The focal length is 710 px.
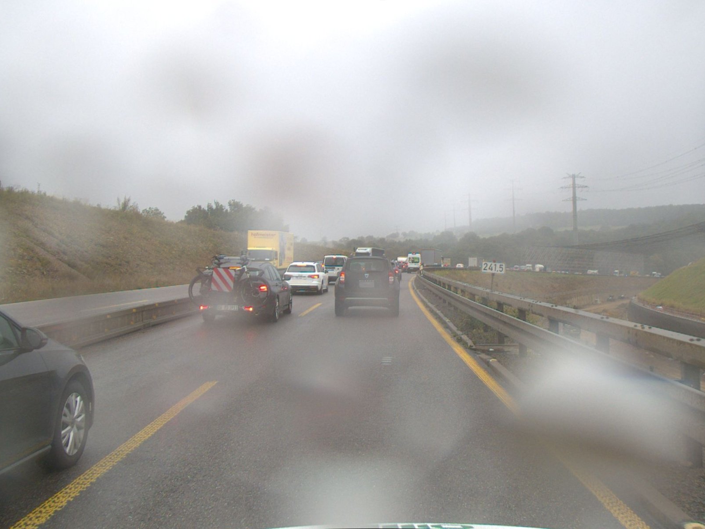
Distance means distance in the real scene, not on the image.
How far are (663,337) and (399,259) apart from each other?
10666mm

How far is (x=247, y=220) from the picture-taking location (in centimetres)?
1636

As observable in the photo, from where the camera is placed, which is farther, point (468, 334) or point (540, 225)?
point (540, 225)

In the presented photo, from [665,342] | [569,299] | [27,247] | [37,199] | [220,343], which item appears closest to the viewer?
[665,342]

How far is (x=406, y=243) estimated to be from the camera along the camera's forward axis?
630 inches

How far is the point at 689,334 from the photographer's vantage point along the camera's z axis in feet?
16.9

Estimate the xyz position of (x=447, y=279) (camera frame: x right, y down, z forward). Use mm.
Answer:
(2142, 325, 15989)

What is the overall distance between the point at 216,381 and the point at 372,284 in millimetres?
10107

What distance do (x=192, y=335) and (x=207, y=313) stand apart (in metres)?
0.55

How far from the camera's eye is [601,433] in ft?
19.6

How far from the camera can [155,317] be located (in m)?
16.4

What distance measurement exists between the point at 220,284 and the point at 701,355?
40.3 ft

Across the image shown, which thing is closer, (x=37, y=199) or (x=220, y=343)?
(x=220, y=343)

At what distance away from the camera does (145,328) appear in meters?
15.5

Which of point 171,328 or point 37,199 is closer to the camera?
point 171,328

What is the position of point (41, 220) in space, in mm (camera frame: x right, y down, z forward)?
(-22519, -3064, 52411)

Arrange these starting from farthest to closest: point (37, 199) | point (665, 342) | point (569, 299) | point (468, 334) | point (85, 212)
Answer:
point (85, 212), point (37, 199), point (569, 299), point (468, 334), point (665, 342)

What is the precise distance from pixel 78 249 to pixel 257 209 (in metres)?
38.7

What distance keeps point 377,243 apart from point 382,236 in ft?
0.83

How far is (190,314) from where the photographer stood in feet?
52.0

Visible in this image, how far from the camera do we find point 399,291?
16.1 m

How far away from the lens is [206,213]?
15.9m

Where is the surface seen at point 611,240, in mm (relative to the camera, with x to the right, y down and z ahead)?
(5625, -502, 15272)
